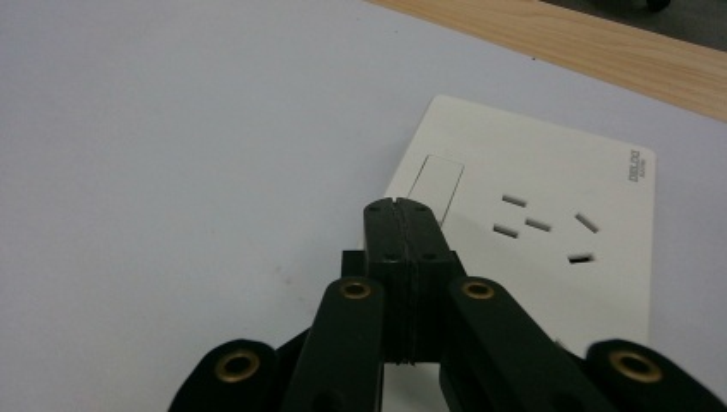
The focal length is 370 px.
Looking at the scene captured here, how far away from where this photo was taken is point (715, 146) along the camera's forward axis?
16.7 centimetres

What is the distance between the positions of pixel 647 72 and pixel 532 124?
0.474ft

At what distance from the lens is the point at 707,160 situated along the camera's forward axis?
0.162 meters

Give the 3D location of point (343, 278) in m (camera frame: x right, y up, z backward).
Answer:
(-0.004, -0.015, -0.076)

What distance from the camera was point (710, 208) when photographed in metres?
0.149

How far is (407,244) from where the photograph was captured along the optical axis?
0.277ft

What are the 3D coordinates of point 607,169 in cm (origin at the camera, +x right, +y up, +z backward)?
(8.7, 1.3, -13.1)

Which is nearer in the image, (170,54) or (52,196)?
(52,196)

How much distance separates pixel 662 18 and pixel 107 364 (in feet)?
5.597

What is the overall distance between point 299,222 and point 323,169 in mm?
29

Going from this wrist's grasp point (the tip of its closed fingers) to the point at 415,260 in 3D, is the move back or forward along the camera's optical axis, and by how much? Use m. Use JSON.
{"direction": "back", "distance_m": 0.034}

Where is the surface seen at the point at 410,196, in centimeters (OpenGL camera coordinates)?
(1.6, 0.3, -12.7)

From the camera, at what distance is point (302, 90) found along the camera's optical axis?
0.198 m

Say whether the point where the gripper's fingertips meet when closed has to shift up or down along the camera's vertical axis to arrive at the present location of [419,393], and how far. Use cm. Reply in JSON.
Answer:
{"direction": "down", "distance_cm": 4.6}

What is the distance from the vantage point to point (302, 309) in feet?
0.438

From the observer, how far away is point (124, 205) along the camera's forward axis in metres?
0.162

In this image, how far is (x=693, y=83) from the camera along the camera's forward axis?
220mm

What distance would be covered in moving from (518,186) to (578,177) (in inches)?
0.86

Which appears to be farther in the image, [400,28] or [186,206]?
[400,28]

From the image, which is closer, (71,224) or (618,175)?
(618,175)

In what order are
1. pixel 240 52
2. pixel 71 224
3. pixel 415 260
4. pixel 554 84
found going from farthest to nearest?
pixel 240 52 → pixel 554 84 → pixel 71 224 → pixel 415 260

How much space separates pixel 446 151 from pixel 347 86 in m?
0.083

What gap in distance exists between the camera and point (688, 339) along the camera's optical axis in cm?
12.3

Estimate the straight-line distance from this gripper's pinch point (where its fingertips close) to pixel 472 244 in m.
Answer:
0.027

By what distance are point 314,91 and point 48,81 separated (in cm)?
15.5

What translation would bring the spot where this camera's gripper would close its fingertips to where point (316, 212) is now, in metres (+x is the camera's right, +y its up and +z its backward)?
(-0.028, 0.004, -0.044)

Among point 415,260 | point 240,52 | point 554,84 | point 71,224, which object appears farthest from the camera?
point 240,52
